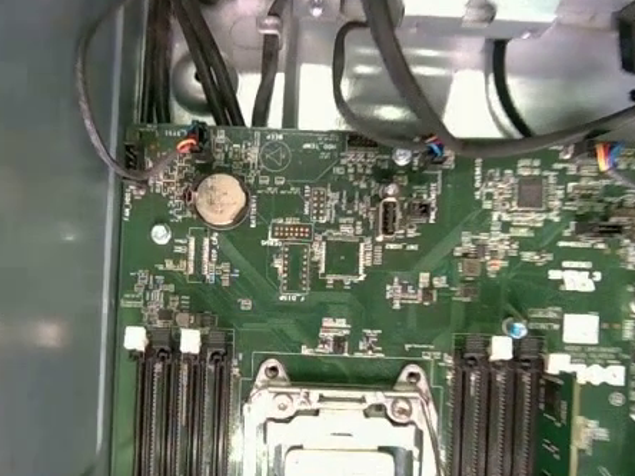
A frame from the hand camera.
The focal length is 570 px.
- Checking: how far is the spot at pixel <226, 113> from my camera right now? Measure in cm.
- About 24.2 cm from the camera.
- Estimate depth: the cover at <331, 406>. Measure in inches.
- About 8.4 in from the camera.
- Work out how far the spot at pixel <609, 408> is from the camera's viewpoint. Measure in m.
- Roughly 0.219 m from the viewpoint.
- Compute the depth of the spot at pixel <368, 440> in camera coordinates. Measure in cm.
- 21.2 cm, roughly.
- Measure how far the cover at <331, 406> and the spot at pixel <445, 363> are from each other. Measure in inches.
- roughly 1.9 in
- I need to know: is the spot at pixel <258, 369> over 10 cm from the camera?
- yes
